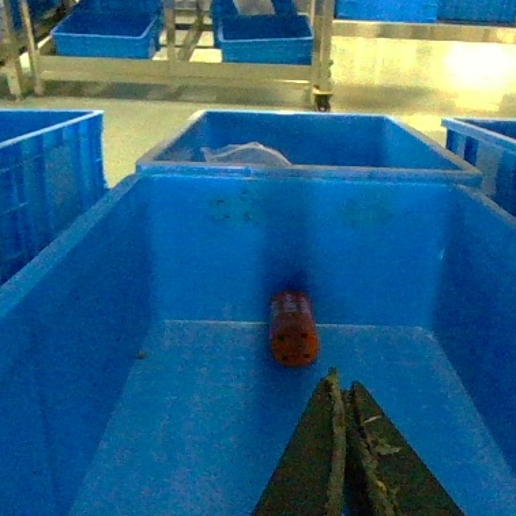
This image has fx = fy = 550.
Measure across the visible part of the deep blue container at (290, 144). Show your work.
Actual span ≈ 33.8 cm
Endpoints: (166, 140), (445, 150)
Span in the image = sqrt((445 - 166)^2 + (150 - 140)^2) = 279 px
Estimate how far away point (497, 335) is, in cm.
40.9
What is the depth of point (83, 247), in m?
0.353
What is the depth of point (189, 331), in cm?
54.8
